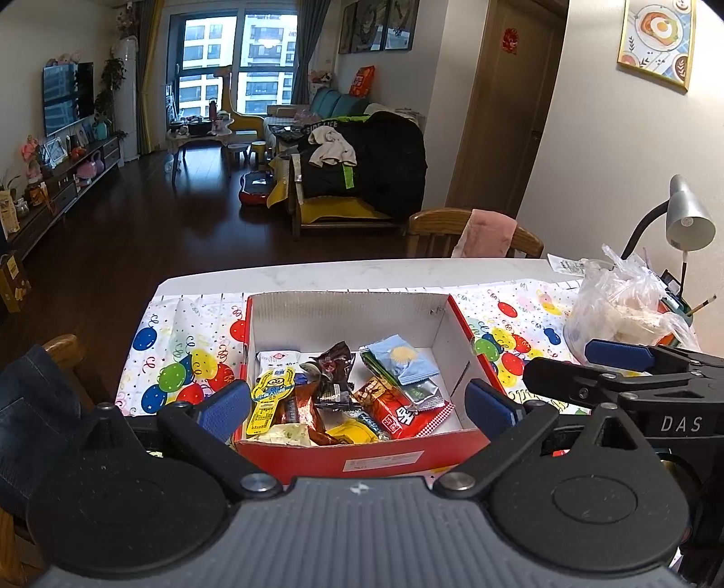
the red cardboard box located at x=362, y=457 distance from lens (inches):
12
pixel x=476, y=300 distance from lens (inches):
26
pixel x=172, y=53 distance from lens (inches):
127
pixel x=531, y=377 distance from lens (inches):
6
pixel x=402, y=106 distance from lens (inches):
89
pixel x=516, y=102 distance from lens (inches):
81
